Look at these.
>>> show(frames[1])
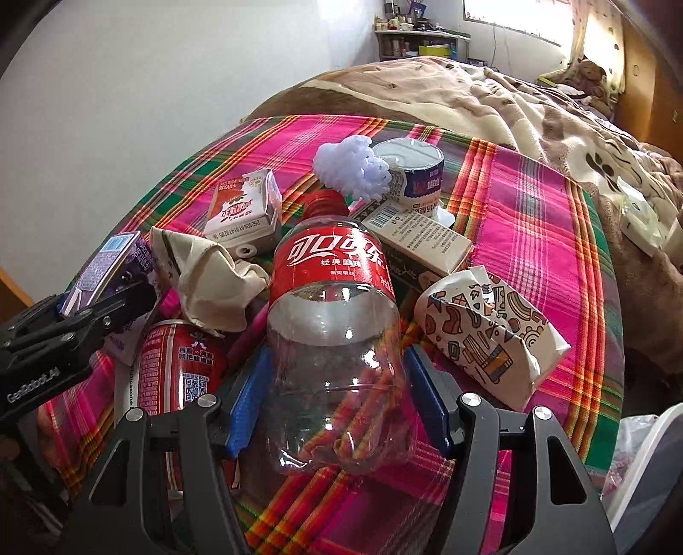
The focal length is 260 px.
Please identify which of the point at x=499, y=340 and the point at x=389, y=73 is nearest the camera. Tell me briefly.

The point at x=499, y=340 is closer to the camera.

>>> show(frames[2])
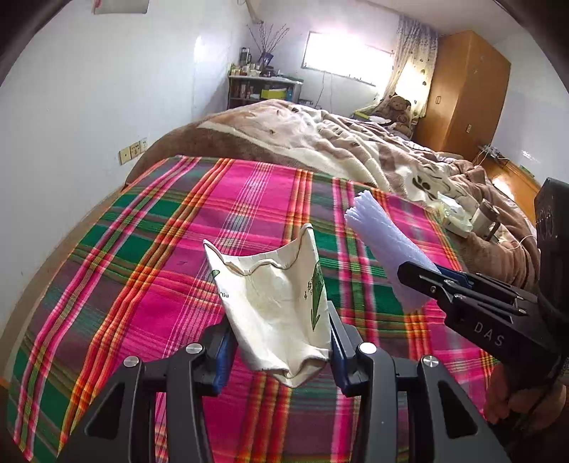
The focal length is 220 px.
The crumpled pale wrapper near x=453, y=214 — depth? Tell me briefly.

The camera is 47.9 centimeters from the crumpled pale wrapper near x=453, y=214.

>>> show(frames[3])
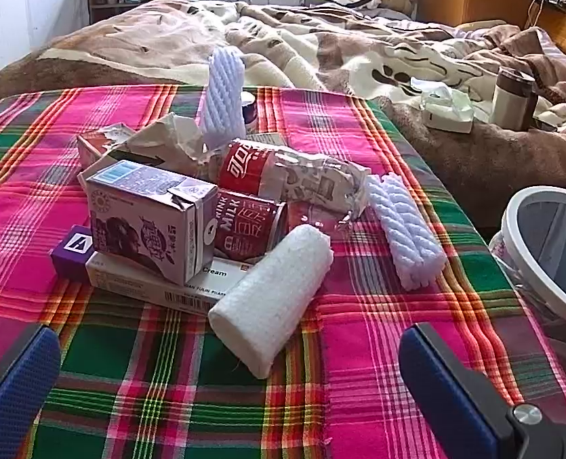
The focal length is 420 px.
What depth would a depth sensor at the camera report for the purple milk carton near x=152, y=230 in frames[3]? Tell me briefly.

The purple milk carton near x=152, y=230 in frames[3] sits about 21.5 centimeters away.

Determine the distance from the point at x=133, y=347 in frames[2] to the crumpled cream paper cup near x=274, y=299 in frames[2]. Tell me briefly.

It comes to 12.6 centimeters.

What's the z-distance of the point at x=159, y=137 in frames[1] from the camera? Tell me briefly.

Looks like 82.8 centimeters.

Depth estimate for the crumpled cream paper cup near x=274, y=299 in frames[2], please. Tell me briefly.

I'd say 10.7 centimeters.

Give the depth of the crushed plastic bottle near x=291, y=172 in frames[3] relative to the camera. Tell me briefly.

30.1 centimeters, roughly.

